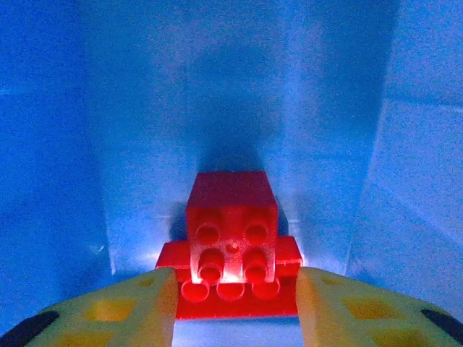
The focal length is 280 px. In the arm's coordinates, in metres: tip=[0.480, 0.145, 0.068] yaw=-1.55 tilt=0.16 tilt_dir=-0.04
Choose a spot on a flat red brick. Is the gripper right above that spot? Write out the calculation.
Flat red brick: pixel (238, 300)
Where the gripper would land: (236, 261)
Offset right in the picture ≈ 0.001 m
Offset up in the picture ≈ -0.031 m
Picture right, in the arm's axes = (cos(yaw), sin(yaw)) = (cos(-1.55), sin(-1.55)) = (0.021, -1.000)
Picture up, in the arm's axes = (-sin(yaw), cos(yaw)) = (1.000, 0.021)
Move = offset right × picture right + offset up × picture up = 0.001 × (0.021, -1.000) + (-0.031) × (1.000, 0.021) = (-0.031, -0.002) m
Target = tip + move = (0.480, 0.145) + (-0.031, -0.002) = (0.449, 0.143) m
Length of the move = √((-0.031)² + (-0.002)²) = 0.031 m
Lined up (within 0.02 m)? 0.031 ≥ 0.02, so no
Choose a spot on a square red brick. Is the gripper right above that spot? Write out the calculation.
Square red brick: pixel (231, 231)
Where the gripper would land: (236, 261)
Offset right in the picture ≈ -0.002 m
Offset up in the picture ≈ 0.012 m
Picture right, in the arm's axes = (cos(yaw), sin(yaw)) = (cos(-1.55), sin(-1.55)) = (0.021, -1.000)
Picture up, in the arm's axes = (-sin(yaw), cos(yaw)) = (1.000, 0.021)
Move = offset right × picture right + offset up × picture up = -0.002 × (0.021, -1.000) + 0.012 × (1.000, 0.021) = (0.012, 0.002) m
Target = tip + move = (0.480, 0.145) + (0.012, 0.002) = (0.492, 0.147) m
Length of the move = √(0.012² + 0.002²) = 0.012 m
Lined up (within 0.02 m)? 0.012 < 0.02, so yes
